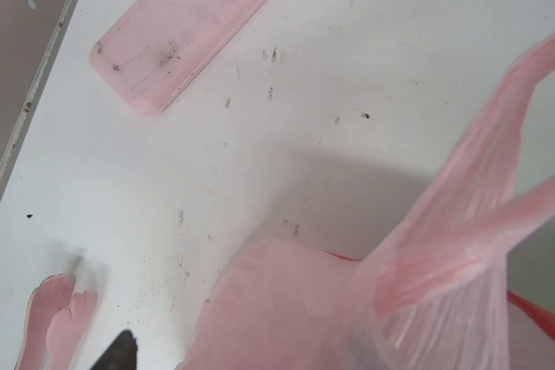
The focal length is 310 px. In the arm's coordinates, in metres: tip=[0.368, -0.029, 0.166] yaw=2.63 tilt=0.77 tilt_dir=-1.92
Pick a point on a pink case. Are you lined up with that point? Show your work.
Pink case: pixel (162, 42)
Spot straight below the gripper: (260, 298)
Error right in the image ≈ -0.080 m
Error up in the image ≈ 0.206 m
Image right, in the arm's axes = (cos(yaw), sin(yaw)) = (cos(2.63), sin(2.63)) = (-0.872, 0.490)
Image up, in the arm's axes = (-sin(yaw), cos(yaw)) = (-0.490, -0.872)
Move = error right × image right + error up × image up = -0.080 × (-0.872, 0.490) + 0.206 × (-0.490, -0.872) = (-0.031, -0.219) m
Goal = tip + move = (0.368, -0.029) + (-0.031, -0.219) = (0.337, -0.248) m
Distance to move = √((-0.031)² + (-0.219)²) = 0.221 m
Lined up (within 0.02 m)? 0.221 ≥ 0.02, so no
